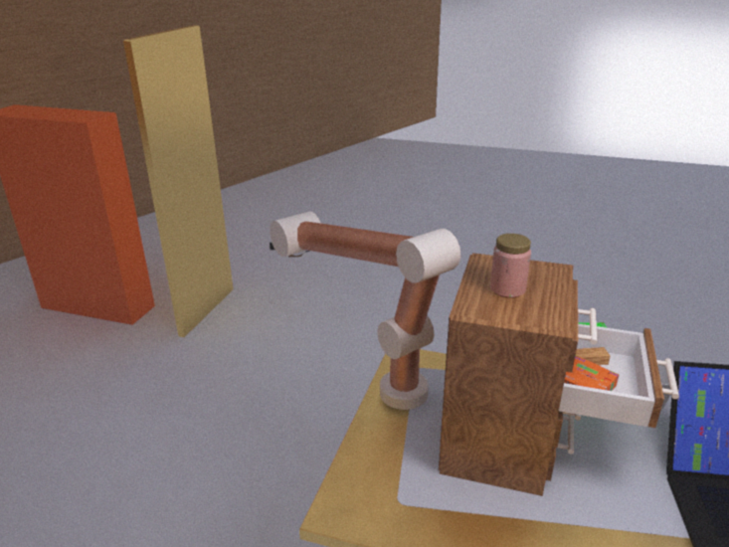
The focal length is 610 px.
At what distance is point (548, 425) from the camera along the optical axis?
1.04 meters

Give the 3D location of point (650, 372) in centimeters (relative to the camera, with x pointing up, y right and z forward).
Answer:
(-17.1, 49.5, 104.9)

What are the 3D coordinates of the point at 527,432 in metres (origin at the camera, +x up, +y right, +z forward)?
(-0.278, 0.285, 1.061)

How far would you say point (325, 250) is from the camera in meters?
1.28

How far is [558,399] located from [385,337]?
397 mm

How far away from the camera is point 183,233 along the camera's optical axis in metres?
2.74

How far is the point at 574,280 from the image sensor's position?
115.4cm

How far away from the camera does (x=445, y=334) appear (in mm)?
2876

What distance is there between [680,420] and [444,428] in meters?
0.45

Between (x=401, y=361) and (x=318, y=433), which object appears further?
(x=318, y=433)

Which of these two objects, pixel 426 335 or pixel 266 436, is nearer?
pixel 426 335

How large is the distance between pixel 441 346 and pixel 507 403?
5.746 ft

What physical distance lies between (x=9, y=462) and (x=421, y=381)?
1.67m

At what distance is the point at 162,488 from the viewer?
2.06m

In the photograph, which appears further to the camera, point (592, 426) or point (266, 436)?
point (266, 436)

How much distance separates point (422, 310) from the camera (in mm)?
1213

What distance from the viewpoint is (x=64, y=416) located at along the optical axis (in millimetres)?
2394
